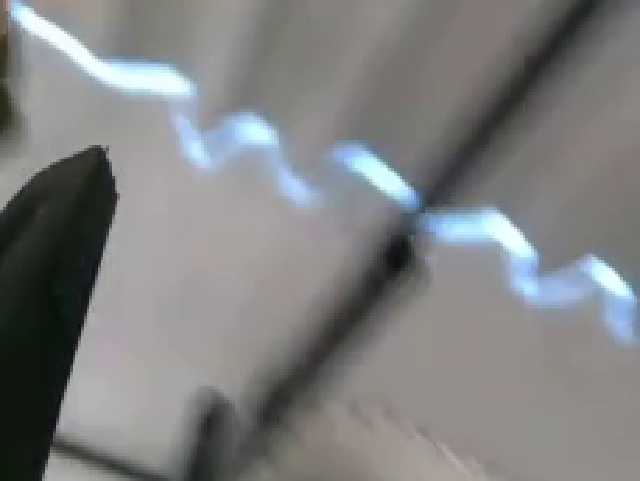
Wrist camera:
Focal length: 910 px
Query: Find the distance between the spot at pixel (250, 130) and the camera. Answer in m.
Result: I'd say 1.41 metres.
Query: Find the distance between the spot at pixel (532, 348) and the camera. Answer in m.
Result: I'd say 1.43 metres.
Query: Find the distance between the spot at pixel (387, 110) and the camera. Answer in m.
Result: I'd say 1.32 metres.
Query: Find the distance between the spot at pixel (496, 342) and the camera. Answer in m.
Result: I'd say 1.41 metres.
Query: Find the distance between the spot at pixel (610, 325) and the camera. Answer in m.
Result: I'd say 1.50 metres.
